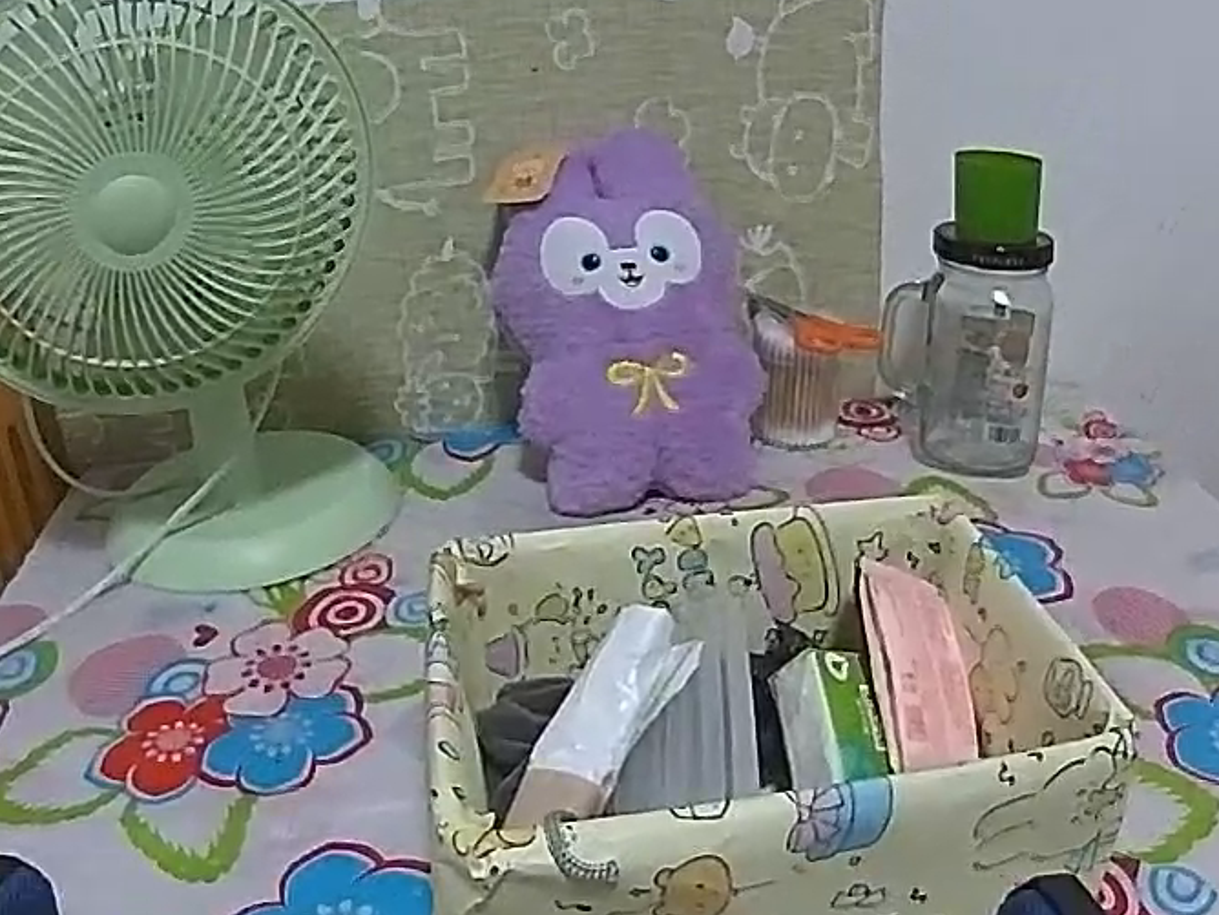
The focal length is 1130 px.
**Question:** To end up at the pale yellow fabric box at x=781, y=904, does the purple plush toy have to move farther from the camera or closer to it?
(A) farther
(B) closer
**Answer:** (B) closer

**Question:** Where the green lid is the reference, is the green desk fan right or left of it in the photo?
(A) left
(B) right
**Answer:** (A) left

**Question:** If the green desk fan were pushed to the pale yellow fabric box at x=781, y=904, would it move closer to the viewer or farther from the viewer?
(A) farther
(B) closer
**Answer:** (B) closer

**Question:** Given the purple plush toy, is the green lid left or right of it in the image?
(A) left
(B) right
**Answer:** (B) right

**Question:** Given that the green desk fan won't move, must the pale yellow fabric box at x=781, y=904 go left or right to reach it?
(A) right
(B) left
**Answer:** (B) left

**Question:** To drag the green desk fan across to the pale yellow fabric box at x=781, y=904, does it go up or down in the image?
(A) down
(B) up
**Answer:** (A) down

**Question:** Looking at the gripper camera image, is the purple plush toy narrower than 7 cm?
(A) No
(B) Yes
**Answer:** (A) No

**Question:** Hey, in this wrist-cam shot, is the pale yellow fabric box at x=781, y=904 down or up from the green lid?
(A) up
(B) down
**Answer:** (B) down

